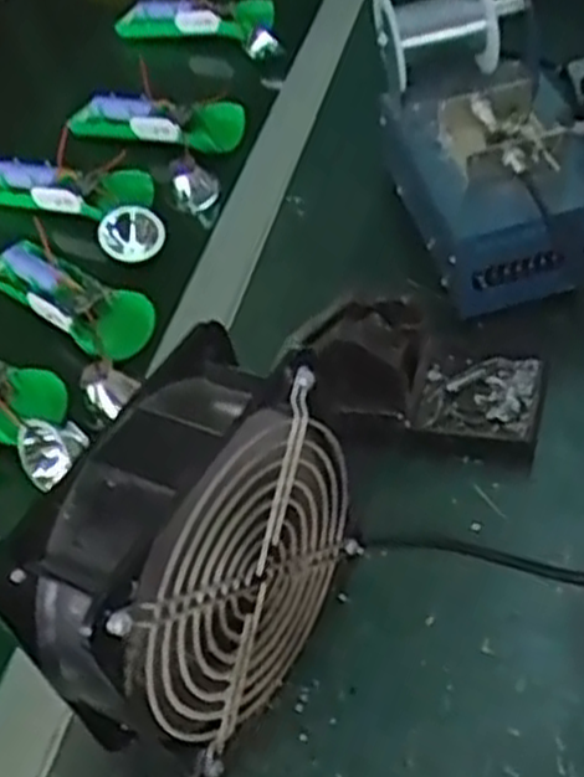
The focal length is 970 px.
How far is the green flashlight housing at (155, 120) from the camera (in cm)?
68.5
